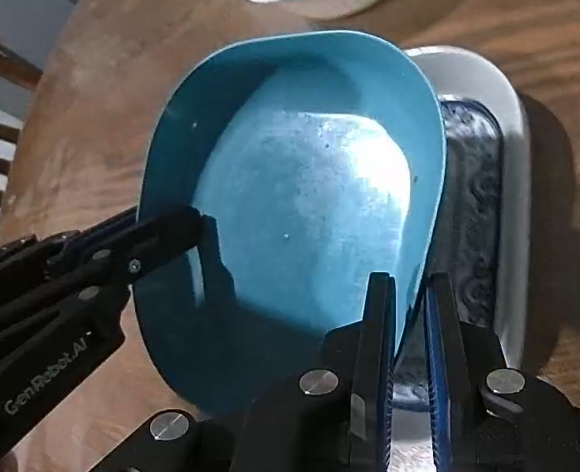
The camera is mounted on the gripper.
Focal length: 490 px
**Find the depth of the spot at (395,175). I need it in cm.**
~14.2 centimetres

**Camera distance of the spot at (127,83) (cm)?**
~40.9 centimetres

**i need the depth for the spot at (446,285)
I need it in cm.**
~11.0 centimetres

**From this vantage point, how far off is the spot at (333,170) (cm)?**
~15.6 centimetres

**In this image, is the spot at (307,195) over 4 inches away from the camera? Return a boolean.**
true

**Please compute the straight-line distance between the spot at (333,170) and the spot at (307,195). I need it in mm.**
~13 millimetres

